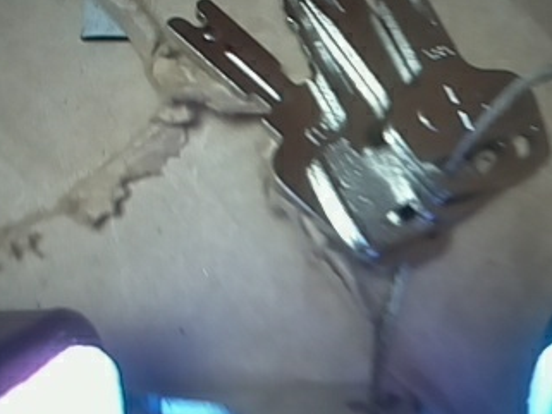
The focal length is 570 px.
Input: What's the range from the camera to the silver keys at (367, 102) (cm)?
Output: Estimated at 9 centimetres.
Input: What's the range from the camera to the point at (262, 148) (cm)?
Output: Estimated at 9 centimetres.
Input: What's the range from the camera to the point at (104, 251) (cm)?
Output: Estimated at 8 centimetres.
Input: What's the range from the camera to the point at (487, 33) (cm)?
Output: Estimated at 9 centimetres.
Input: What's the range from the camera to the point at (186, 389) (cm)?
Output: Estimated at 8 centimetres.
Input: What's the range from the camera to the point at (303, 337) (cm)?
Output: Estimated at 8 centimetres.
